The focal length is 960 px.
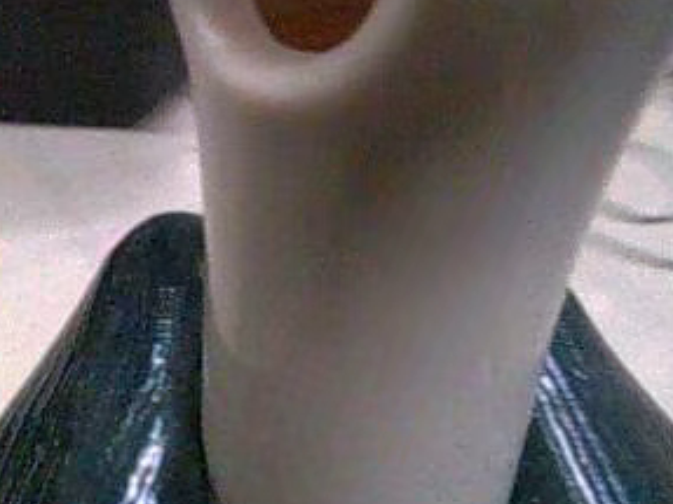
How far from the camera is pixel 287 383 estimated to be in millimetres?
55

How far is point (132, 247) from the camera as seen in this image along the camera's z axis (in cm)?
7.4

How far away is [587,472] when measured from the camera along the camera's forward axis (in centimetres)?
6.3

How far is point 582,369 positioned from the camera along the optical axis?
0.070 m

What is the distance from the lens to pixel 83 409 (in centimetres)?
6.0

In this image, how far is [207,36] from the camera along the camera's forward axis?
0.192 feet

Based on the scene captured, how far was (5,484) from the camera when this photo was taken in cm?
5.8

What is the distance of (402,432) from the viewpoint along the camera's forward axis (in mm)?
56

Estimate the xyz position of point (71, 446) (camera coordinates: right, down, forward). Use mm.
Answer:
(-16, 12, 58)

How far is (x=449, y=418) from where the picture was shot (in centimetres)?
5.6

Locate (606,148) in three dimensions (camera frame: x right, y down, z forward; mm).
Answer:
(16, -6, 60)

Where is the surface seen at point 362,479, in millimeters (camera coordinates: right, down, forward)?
(1, 13, 57)
